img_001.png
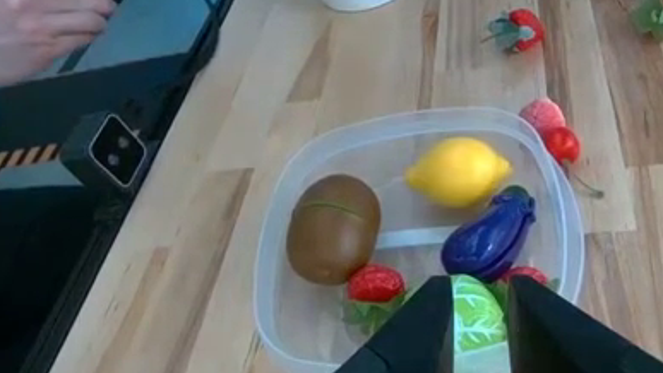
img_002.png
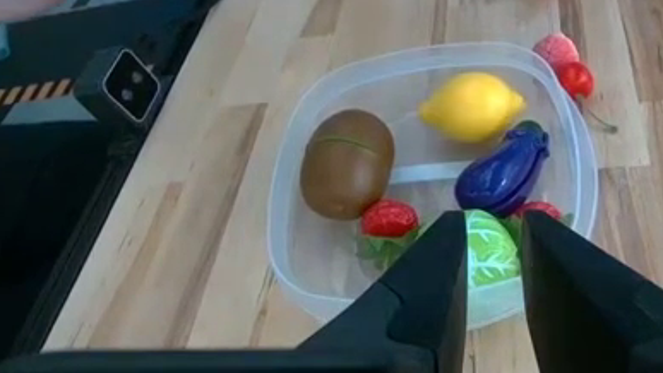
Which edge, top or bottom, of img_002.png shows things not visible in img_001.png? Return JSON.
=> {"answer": "bottom"}
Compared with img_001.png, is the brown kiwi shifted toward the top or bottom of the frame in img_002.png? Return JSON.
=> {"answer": "top"}
